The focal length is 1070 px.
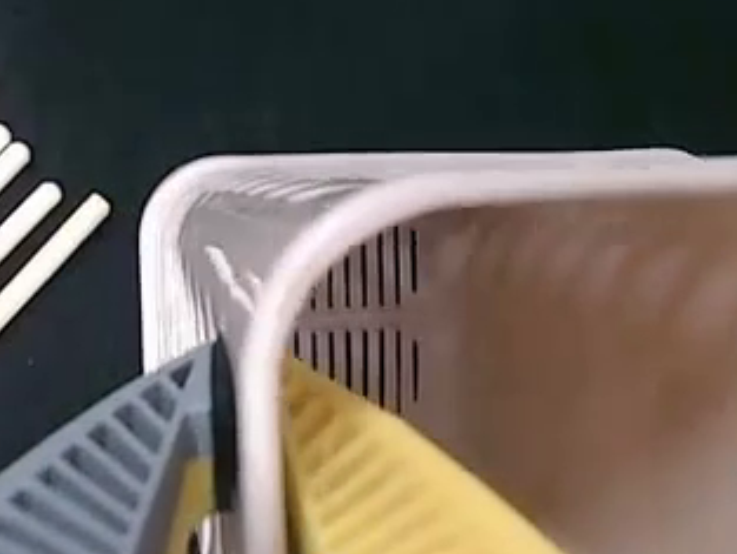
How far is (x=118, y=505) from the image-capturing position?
9.8 cm

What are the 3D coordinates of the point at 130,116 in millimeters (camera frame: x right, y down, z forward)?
(-56, -38, 248)

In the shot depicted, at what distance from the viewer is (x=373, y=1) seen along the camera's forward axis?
10.48 inches

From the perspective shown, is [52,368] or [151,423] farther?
[52,368]

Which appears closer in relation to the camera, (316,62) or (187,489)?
(187,489)

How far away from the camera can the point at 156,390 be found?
0.117 m

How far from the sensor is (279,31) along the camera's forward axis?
25.9cm

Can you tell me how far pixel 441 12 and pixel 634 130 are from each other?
0.060 metres

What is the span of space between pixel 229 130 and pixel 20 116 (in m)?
0.049

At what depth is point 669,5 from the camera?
0.948 feet

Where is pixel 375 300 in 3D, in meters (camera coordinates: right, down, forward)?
(0.002, 0.005, 0.250)

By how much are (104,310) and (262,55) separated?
0.237 feet

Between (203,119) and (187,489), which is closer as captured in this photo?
(187,489)

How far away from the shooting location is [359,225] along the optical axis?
105 millimetres

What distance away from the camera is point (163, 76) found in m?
0.251

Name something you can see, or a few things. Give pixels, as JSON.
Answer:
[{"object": "cream plastic basket", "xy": [549, 196]}]

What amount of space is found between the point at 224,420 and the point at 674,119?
20.3 centimetres

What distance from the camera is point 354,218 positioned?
105 millimetres
